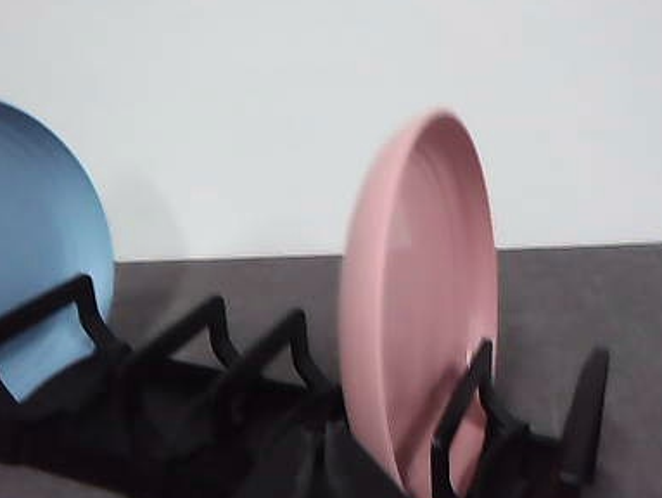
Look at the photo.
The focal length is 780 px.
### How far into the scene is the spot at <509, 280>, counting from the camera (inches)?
27.4

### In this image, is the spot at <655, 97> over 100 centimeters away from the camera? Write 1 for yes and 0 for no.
0

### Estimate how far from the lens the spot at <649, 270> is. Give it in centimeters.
71.1

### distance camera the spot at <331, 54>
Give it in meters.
0.704

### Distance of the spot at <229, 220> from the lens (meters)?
0.752

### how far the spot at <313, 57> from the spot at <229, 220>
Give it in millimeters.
173

